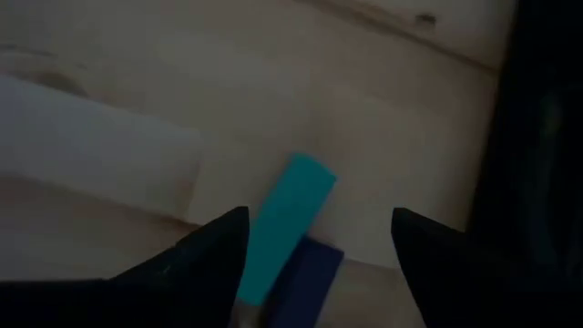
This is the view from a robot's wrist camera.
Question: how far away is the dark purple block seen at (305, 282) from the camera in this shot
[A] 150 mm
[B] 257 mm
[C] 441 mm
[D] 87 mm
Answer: [A] 150 mm

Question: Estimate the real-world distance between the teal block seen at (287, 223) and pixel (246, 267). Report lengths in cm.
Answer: 2.8 cm

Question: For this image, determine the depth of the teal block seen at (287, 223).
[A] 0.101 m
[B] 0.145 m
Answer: [B] 0.145 m

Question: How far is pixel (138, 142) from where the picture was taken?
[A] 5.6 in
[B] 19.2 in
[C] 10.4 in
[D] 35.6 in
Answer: [A] 5.6 in

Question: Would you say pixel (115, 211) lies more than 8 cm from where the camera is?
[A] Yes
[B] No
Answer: [A] Yes

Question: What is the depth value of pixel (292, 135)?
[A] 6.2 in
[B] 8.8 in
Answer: [A] 6.2 in

